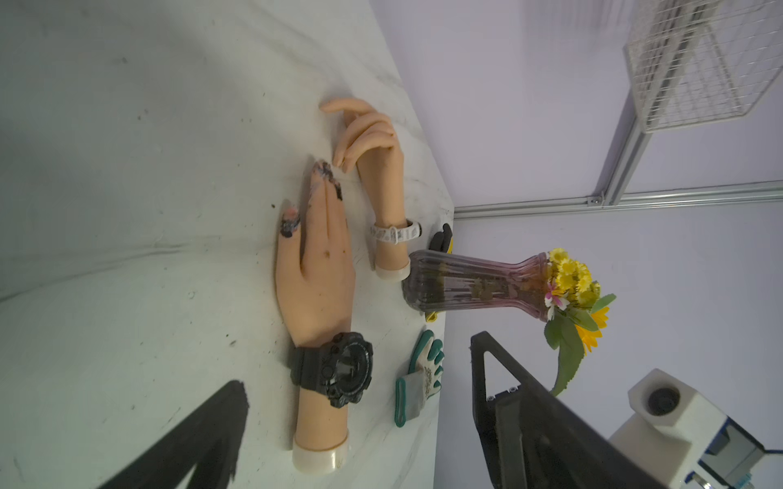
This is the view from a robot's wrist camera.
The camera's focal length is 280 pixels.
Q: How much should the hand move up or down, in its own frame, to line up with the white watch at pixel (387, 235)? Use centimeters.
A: It's 5.5 centimeters down.
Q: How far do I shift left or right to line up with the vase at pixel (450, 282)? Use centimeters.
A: It's 10.9 centimeters to the right.
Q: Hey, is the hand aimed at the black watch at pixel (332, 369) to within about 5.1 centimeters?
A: No
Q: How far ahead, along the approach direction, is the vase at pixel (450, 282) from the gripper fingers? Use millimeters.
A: Looks like 318 millimeters.
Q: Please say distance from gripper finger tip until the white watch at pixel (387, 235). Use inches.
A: Close to 9.5 inches.
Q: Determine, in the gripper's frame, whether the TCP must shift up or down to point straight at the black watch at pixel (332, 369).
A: It's down.
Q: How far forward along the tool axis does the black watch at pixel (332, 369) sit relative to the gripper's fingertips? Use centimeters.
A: Something like 8.6 centimeters.
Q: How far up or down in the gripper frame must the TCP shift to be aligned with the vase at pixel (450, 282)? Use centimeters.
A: Move 17.7 centimeters down.
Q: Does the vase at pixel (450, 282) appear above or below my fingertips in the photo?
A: The vase at pixel (450, 282) appears above the fingertips in the photo.
